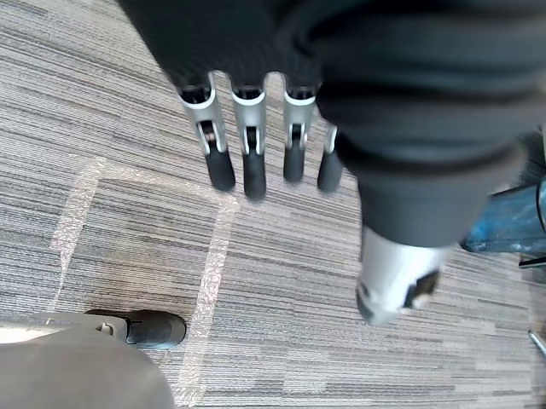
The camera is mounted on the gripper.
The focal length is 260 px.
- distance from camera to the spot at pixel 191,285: 55 cm.
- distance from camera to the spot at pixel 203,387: 53 cm.
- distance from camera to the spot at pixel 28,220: 48 cm.
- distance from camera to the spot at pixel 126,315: 49 cm.
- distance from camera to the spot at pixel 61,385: 20 cm.
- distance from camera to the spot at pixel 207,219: 59 cm.
